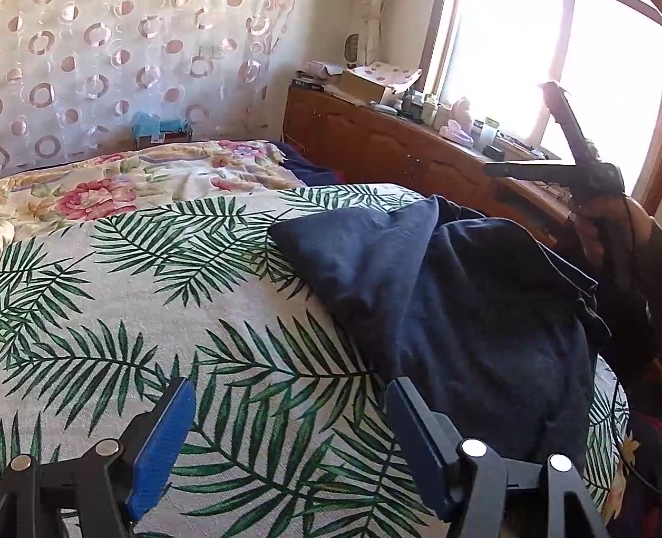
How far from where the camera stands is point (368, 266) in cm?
24.9

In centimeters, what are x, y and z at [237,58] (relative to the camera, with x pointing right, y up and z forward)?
(-49.4, 126.1, 158.7)

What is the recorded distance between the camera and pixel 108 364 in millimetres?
150

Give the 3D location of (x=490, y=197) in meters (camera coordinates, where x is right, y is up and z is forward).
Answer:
(0.657, 0.303, 1.210)

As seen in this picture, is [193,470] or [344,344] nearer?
[193,470]

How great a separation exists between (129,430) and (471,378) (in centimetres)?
20.4

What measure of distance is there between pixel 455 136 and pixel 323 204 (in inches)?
50.23

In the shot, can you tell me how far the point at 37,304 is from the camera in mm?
162

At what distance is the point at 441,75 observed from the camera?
1.622 m

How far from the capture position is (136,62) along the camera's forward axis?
127.3cm

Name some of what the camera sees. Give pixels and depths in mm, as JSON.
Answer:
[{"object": "palm-leaf bedspread", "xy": [172, 328], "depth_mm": 185}, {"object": "dark navy garment", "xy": [466, 306], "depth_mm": 255}, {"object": "dotted curtain", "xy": [98, 54], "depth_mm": 1093}]

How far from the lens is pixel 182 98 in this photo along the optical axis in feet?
5.099

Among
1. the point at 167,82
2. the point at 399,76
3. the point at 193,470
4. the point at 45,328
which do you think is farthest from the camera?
the point at 399,76

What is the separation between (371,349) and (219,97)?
1.943 meters

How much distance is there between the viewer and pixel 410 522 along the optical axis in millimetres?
126

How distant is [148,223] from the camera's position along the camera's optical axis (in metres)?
0.267

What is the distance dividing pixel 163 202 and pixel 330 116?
126.9cm

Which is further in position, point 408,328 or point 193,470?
point 408,328
